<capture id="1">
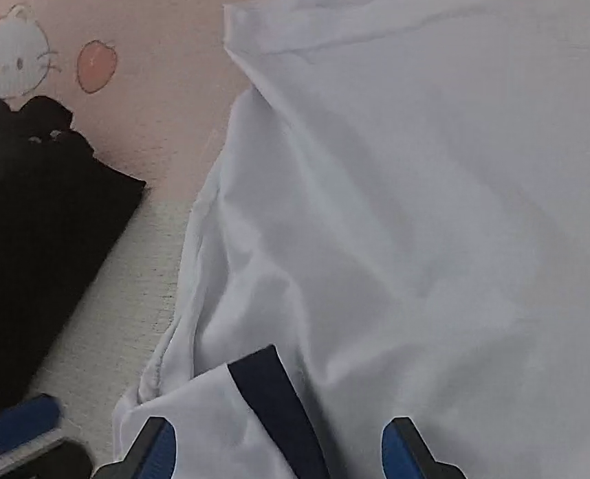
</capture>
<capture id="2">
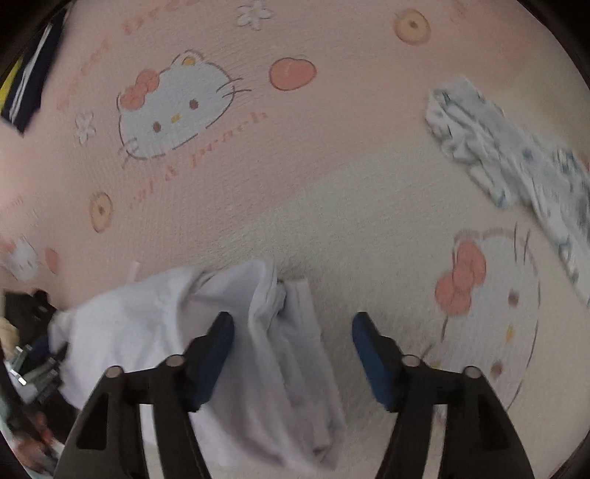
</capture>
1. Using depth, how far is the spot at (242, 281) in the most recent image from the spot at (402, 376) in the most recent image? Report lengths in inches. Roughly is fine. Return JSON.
{"estimate_in": 3}
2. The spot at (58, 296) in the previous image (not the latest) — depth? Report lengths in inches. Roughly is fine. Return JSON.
{"estimate_in": 10}
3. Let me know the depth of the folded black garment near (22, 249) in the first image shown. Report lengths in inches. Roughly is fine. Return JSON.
{"estimate_in": 9}
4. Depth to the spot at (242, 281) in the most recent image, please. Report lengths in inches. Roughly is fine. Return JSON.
{"estimate_in": 5}
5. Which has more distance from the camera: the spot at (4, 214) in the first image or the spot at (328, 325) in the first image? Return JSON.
{"estimate": "spot at (4, 214) in the first image"}
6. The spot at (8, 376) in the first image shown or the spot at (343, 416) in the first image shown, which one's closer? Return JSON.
{"estimate": "spot at (343, 416) in the first image shown"}
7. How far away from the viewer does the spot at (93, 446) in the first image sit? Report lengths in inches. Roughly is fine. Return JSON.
{"estimate_in": 8}
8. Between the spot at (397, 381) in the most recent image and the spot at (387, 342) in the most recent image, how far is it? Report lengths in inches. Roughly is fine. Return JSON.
{"estimate_in": 1}
